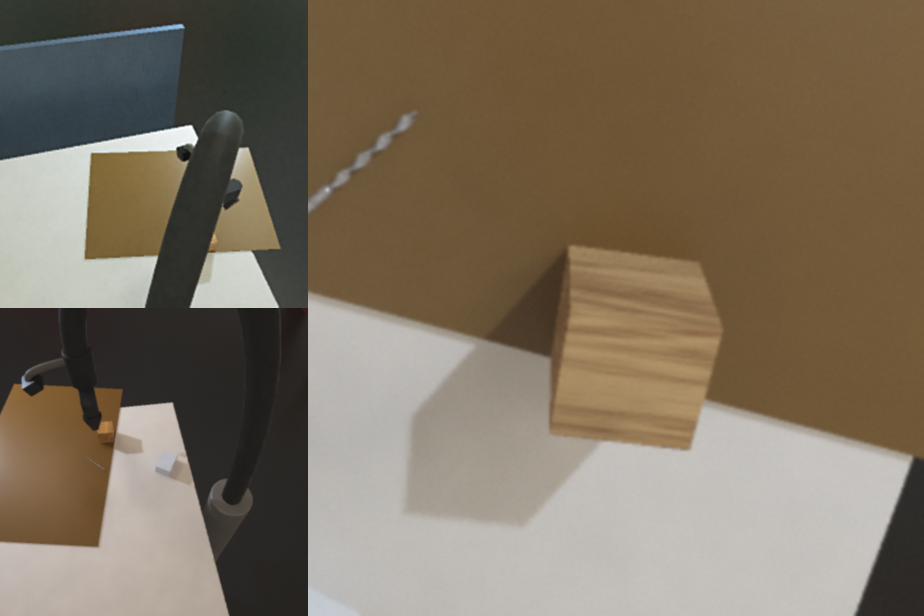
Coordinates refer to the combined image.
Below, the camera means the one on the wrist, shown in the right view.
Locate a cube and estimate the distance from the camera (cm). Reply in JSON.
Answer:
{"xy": [630, 350], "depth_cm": 19.0}

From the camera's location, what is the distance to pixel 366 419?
0.241m

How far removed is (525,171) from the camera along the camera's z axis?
8.04 inches

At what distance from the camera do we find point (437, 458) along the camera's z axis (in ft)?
0.821

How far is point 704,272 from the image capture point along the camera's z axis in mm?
222

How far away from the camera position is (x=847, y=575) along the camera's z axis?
28.4cm

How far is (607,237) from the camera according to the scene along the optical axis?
0.215 m

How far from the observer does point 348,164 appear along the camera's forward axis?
7.88 inches

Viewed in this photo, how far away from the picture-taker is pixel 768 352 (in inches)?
9.29
